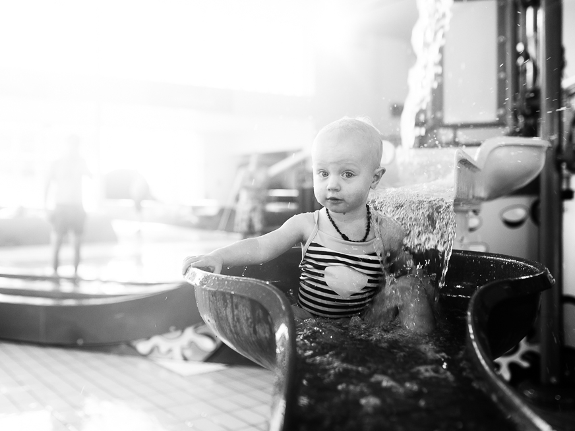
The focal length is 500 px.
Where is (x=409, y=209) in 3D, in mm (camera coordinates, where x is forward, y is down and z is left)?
(1384, -16, -337)

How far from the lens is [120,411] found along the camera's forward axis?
190cm

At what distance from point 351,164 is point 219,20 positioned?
588cm

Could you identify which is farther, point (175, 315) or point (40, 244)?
point (40, 244)

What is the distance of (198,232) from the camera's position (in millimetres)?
8555

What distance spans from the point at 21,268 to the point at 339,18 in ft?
16.7

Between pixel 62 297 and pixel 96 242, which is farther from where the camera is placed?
pixel 96 242

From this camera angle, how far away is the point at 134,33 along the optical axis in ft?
19.3

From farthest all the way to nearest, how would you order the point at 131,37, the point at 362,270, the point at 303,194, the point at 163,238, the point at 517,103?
the point at 163,238
the point at 131,37
the point at 303,194
the point at 517,103
the point at 362,270

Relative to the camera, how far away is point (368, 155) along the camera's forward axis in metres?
1.02

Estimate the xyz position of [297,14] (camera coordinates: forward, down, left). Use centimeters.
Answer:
(642, -260, -12)

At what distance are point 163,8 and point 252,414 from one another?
544 cm

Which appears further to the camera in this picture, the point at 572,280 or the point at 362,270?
the point at 572,280

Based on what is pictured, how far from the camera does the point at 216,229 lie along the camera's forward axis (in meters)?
8.73

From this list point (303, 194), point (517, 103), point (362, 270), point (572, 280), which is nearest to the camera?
point (362, 270)

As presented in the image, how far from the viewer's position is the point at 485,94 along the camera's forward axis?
3931 millimetres

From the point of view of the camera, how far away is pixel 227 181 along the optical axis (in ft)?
38.6

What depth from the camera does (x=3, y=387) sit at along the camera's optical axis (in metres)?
2.15

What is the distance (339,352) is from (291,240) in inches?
15.4

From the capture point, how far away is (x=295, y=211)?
582 cm

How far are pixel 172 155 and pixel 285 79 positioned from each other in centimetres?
420

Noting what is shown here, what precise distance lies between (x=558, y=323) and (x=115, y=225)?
25.0ft

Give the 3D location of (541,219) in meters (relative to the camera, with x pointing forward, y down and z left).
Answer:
(2.25, 0.02, -1.14)
